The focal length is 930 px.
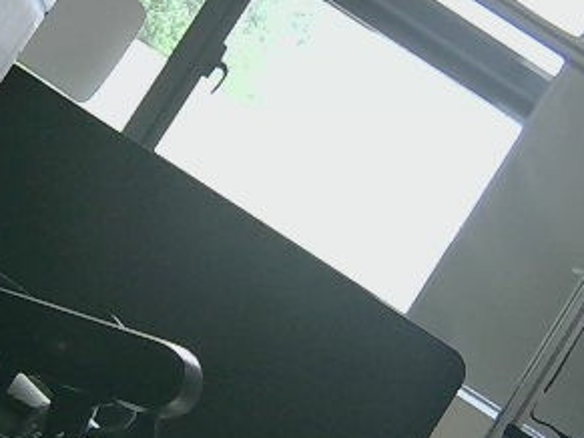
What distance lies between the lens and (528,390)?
4.673 ft

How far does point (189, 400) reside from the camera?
332 mm

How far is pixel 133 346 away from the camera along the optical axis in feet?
1.077

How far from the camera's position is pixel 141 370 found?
326mm
